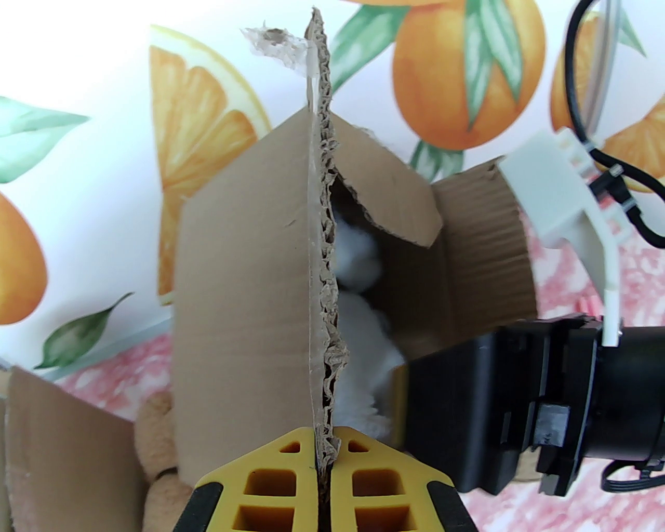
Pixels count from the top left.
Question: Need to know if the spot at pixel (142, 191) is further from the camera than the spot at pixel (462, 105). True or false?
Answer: false

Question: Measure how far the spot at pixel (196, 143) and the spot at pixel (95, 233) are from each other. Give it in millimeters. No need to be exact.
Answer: approx. 161mm

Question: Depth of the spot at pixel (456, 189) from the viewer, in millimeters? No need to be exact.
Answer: approx. 238mm

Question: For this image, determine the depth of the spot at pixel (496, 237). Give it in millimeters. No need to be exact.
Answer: approx. 214mm

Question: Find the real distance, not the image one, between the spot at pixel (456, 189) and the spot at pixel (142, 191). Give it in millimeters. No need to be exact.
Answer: approx. 303mm

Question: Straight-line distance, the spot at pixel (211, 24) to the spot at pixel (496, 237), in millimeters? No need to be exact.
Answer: approx. 282mm

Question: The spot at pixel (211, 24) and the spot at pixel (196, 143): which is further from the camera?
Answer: the spot at pixel (196, 143)

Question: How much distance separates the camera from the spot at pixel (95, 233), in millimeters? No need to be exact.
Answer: approx. 336mm

